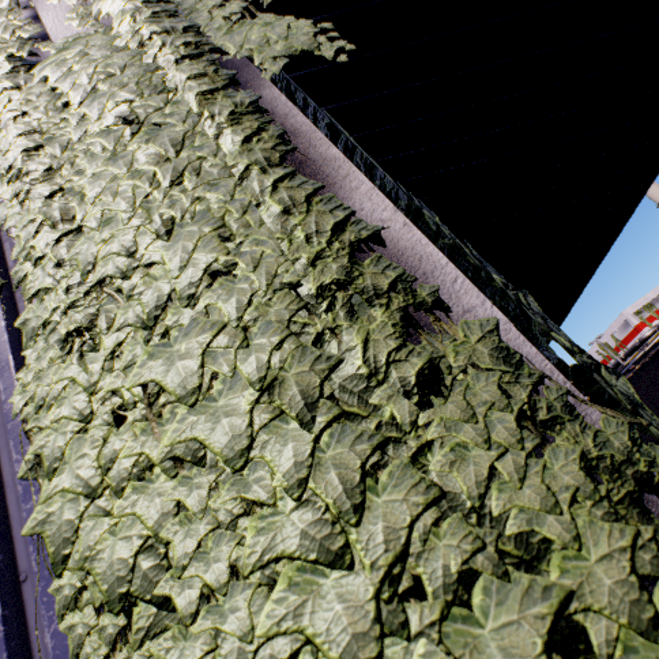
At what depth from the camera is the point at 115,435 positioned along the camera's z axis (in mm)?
1210

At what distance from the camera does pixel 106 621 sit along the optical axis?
1.01 m

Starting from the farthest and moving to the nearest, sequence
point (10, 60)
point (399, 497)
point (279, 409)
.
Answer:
1. point (10, 60)
2. point (279, 409)
3. point (399, 497)

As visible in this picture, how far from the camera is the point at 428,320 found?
1.15 meters

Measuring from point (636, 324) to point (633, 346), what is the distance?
3.33m

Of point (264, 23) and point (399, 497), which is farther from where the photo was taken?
point (264, 23)

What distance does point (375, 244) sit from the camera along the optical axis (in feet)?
3.92

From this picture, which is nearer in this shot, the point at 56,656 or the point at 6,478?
the point at 56,656

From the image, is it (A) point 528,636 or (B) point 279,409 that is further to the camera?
(B) point 279,409

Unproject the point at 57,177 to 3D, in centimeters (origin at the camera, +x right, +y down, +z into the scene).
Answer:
(-114, -64, 182)

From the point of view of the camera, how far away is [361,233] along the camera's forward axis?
1.22 metres

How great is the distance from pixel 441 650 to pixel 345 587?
18cm

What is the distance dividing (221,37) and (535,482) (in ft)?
6.57

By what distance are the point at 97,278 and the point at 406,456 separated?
103 centimetres

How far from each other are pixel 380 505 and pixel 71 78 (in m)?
1.96

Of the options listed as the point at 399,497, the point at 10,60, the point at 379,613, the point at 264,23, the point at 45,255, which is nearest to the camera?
the point at 379,613

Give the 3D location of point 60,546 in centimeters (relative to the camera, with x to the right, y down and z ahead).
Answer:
(-66, 53, 112)

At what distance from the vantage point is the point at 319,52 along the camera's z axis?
5.47 ft

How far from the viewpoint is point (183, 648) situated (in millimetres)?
879

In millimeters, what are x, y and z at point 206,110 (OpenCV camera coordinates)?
(-429, -767, 1481)

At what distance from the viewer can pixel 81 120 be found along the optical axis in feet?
5.20

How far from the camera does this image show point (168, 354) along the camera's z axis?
114 cm

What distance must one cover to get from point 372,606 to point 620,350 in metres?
79.6
